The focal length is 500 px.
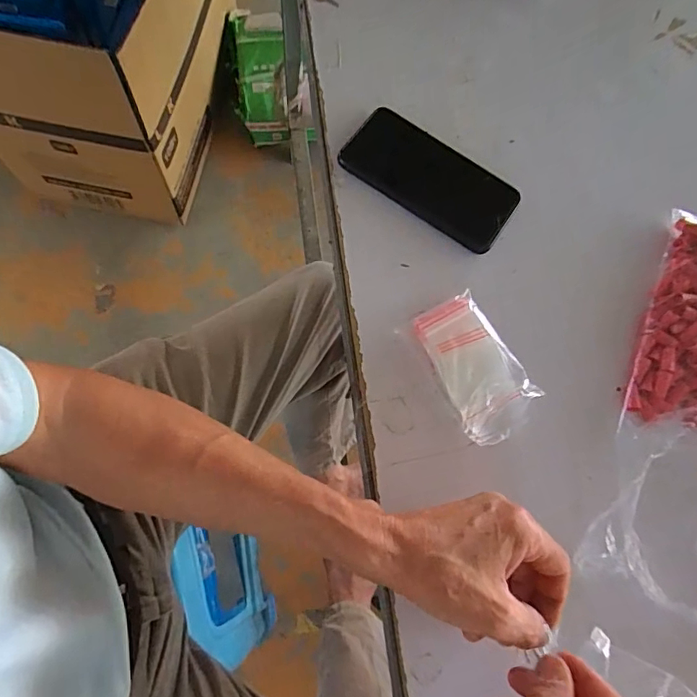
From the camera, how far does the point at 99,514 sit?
1.311 ft

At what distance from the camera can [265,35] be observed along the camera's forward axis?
1.323 meters

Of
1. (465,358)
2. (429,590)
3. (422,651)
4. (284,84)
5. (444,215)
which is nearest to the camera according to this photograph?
(429,590)

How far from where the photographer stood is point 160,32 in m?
0.928

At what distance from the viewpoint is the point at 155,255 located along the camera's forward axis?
4.056 feet

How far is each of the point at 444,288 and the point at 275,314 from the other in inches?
8.93

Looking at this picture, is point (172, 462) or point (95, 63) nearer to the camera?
point (172, 462)

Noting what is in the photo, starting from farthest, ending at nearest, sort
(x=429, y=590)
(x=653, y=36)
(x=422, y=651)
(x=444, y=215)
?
(x=653, y=36) > (x=444, y=215) > (x=422, y=651) > (x=429, y=590)

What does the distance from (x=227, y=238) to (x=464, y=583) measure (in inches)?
44.63

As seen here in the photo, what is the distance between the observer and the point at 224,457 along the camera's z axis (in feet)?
1.013

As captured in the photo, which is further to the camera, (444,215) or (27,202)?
(27,202)

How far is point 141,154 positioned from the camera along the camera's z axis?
1.023 m

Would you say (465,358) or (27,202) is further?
(27,202)

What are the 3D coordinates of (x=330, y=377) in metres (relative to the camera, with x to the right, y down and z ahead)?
(-0.024, 0.037, 0.649)

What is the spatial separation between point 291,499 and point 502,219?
1.009 ft

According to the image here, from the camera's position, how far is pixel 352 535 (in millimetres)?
289

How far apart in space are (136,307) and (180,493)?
3.359 feet

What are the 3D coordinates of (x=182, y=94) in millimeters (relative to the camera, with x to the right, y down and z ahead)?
(-366, -560, 1097)

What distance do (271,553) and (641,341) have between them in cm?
82.1

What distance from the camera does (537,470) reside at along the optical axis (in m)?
0.389

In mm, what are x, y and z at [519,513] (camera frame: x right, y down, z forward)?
(104, 101, 303)

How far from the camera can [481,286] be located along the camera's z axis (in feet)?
1.407

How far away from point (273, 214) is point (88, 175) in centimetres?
42.7
